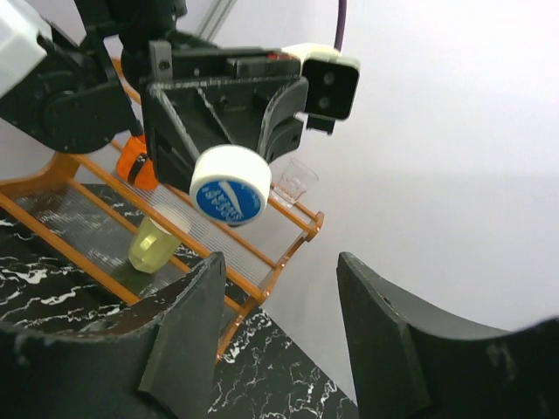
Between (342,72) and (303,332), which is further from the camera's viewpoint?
(303,332)

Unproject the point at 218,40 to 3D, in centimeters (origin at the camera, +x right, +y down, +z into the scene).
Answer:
(-15.8, -42.6, 83.8)

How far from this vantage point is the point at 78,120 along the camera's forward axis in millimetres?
230

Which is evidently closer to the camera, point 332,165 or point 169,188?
point 169,188

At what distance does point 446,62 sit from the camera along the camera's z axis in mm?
646

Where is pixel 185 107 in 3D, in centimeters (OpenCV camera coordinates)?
(-5.0, -5.5, 17.6)

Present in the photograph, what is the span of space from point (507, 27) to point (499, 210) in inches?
12.93

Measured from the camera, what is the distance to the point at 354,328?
11.3 centimetres

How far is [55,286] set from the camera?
53.9 centimetres

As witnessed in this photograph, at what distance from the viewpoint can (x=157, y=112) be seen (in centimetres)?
17.1

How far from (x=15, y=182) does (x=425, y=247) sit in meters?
0.785

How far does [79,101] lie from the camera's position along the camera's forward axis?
22.4 centimetres

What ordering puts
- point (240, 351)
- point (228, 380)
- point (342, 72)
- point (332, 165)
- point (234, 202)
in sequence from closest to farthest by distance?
point (234, 202) → point (342, 72) → point (228, 380) → point (240, 351) → point (332, 165)

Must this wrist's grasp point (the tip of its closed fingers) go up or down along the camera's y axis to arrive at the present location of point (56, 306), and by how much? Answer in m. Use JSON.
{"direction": "down", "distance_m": 0.123}

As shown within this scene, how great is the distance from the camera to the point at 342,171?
2.435 ft

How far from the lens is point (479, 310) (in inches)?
25.99

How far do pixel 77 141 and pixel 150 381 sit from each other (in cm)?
22.5

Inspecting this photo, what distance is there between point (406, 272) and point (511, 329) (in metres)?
0.212

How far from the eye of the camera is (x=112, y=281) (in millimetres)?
588

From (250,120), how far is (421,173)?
57.2 centimetres

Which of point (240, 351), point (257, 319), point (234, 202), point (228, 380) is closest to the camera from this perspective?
point (234, 202)

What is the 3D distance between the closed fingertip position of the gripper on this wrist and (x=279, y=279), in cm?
68.8

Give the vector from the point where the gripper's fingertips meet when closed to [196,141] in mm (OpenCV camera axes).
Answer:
(-38, -53, 10)

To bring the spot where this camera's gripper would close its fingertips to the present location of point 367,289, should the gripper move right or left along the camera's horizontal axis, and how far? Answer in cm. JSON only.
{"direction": "right", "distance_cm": 2.6}

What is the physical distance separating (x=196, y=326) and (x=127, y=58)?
222mm

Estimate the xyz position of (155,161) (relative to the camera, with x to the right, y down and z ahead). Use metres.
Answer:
(-0.075, -0.030, 0.199)

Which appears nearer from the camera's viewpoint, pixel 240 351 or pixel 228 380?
pixel 228 380
